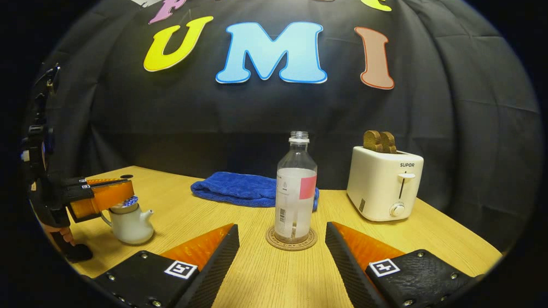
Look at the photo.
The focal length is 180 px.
<question>How far from the camera would you say the round coaster located at (x=291, y=240) is, in centimeters?</question>
<answer>24.7</answer>
<question>how far away is the round coaster located at (x=291, y=240) from point (x=359, y=162)
In centimeters, please.</question>
<answer>27.2</answer>
<question>What depth does the camera see point (x=355, y=59) at, in centimeters?</question>
<answer>47.9</answer>
<question>So how far away from us is point (x=265, y=238) in this picture, in centimeters?</question>
<answer>26.8</answer>
<question>Between point (x=359, y=162) and point (x=211, y=130), which is further from where the shot was taken?</question>
<answer>point (x=211, y=130)</answer>
<question>which one closer to camera, point (x=160, y=82) or point (x=159, y=197)?</question>
<answer>point (x=159, y=197)</answer>
